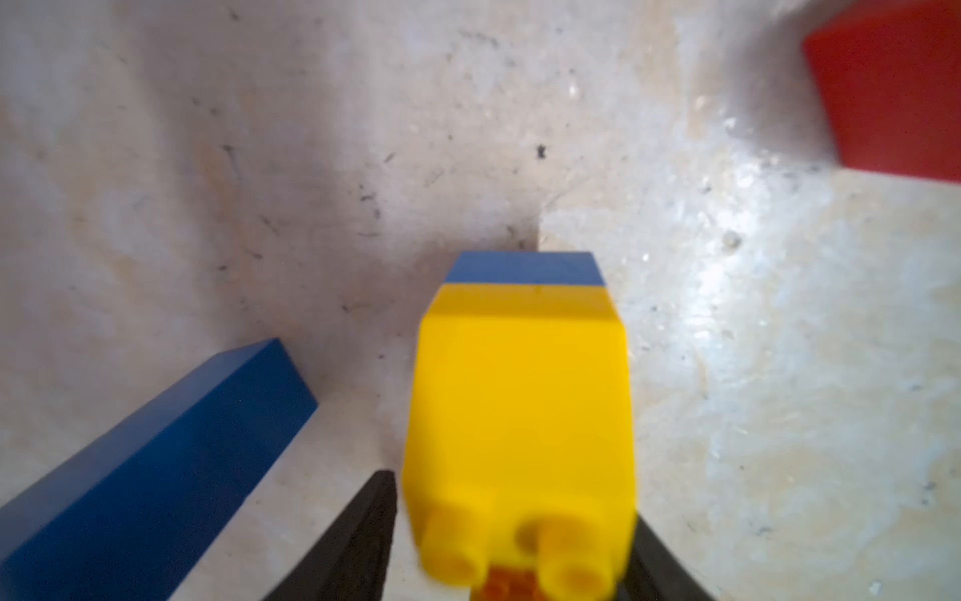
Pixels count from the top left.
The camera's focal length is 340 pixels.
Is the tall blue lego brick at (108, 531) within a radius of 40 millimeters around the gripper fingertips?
nope
